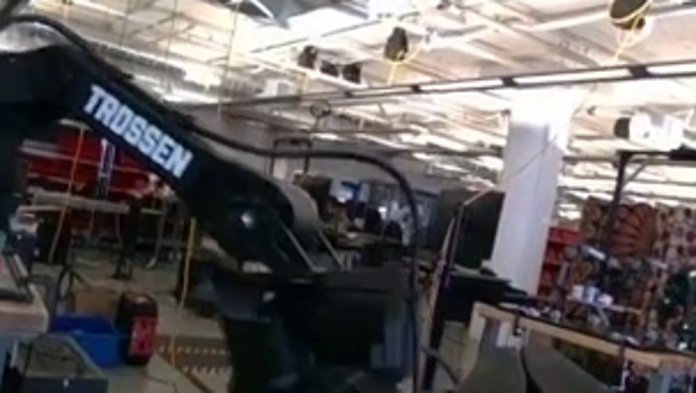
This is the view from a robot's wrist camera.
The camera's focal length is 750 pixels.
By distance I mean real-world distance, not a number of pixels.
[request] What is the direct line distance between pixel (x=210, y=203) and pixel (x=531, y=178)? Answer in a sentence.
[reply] Going straight from pixel (x=210, y=203) to pixel (x=531, y=178) covers 4.32 metres.
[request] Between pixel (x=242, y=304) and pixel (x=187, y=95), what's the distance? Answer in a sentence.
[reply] The estimated distance from pixel (x=187, y=95) to pixel (x=242, y=304) is 5.32 metres.
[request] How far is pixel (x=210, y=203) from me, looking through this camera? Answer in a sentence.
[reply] Pixel (x=210, y=203) sits 0.51 metres from the camera.
